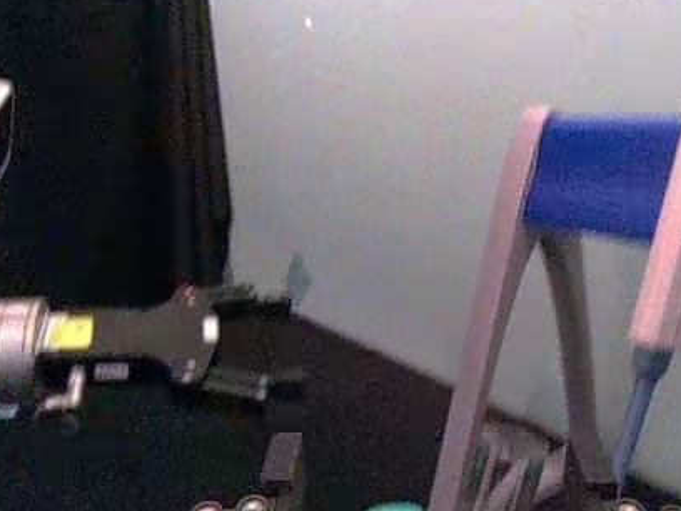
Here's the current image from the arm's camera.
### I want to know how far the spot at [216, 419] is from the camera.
about 59.1 cm

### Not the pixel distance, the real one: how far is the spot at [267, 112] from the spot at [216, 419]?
about 46.5 cm

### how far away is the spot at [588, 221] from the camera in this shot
about 35.7 cm

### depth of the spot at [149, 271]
about 104.9 cm

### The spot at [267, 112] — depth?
about 90.9 cm

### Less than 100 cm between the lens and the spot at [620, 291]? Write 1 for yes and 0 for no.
1

